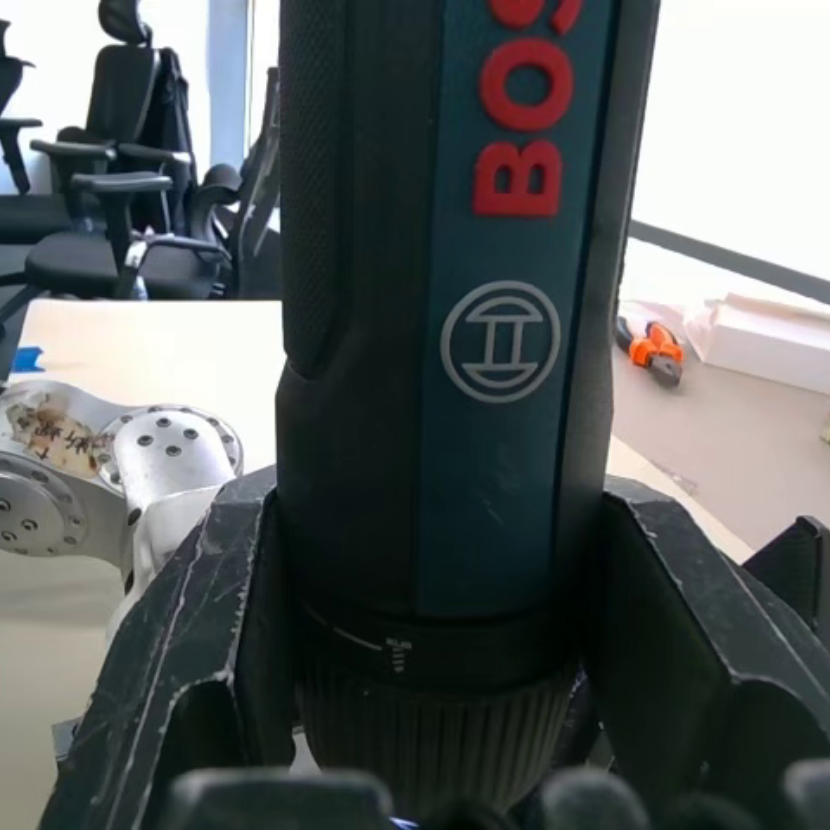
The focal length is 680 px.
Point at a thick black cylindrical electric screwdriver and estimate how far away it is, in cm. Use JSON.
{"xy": [460, 134], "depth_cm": 5.9}
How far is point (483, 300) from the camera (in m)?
0.063
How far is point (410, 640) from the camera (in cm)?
7.4
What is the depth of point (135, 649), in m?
0.061
